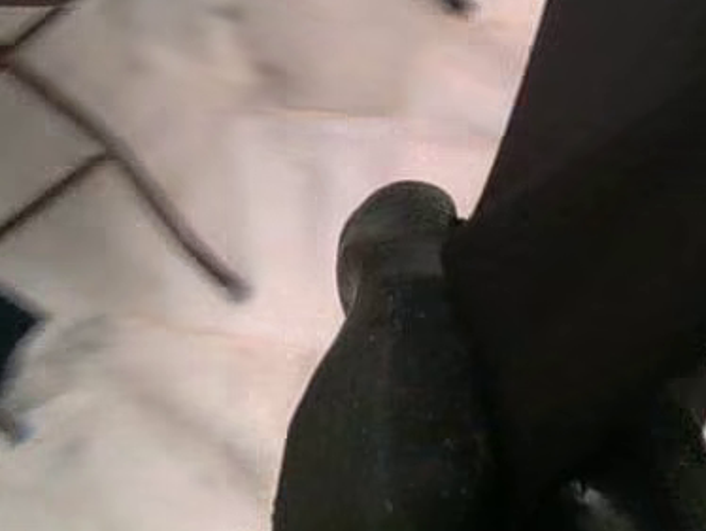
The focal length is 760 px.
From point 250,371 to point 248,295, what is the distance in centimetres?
8.9

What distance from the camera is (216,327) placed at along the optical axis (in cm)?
94.6

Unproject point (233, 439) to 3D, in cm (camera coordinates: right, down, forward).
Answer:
(-13.7, 20.3, 92.3)

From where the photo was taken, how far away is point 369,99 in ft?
2.885

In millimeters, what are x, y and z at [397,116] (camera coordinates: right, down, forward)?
(54, -173, 864)

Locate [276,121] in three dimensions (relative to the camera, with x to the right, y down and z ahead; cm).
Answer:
(-9.1, -17.7, 92.9)

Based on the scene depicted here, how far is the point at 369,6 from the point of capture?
0.888 m

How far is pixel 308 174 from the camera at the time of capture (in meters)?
0.905

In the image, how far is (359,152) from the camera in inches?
34.64

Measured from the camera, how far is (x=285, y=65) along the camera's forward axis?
0.930m

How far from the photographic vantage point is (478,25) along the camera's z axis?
830 mm

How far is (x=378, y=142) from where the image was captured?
871mm

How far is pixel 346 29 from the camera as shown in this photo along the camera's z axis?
898mm

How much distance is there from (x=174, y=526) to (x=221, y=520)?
0.067 m
